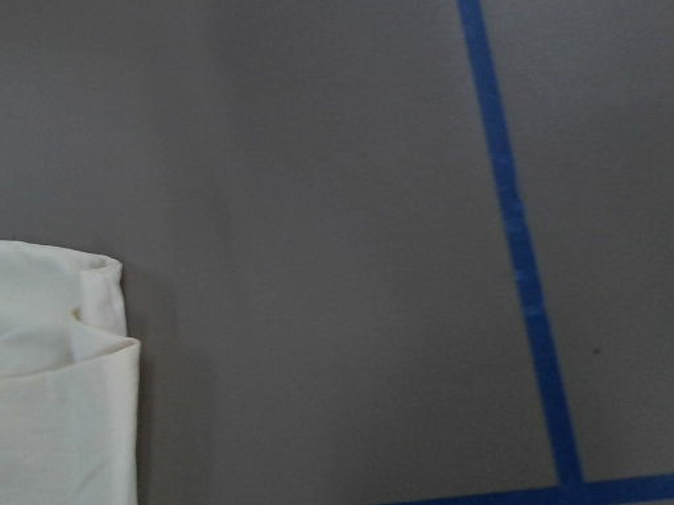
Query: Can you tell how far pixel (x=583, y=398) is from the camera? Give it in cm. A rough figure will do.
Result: approximately 26 cm
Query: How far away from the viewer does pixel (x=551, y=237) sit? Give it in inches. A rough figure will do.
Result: approximately 11 in
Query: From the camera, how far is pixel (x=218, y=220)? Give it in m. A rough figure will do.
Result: approximately 0.31 m
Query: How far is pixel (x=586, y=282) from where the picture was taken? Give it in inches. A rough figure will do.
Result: approximately 10 in
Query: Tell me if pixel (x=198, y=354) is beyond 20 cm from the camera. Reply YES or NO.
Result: YES
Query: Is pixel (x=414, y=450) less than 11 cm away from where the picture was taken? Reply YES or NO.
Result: NO
